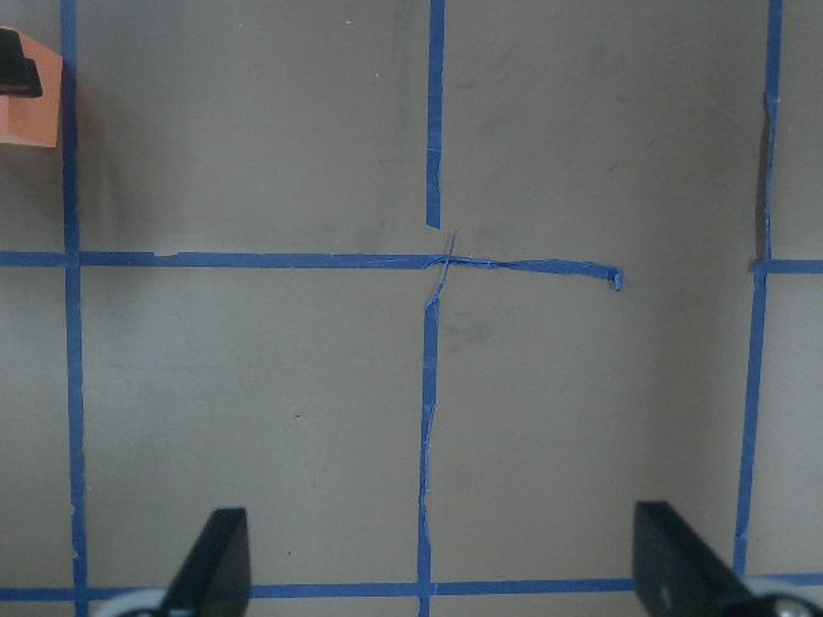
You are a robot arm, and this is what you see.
Does the TCP fall short of the orange block after 42 cm along its heading?
no
To get my fingers lined up with the orange block, which way and how far do I move sideways (cm)? Number only. Positive means left.
23.3
To aim the TCP right at the orange block, is that up or down in the image?
up
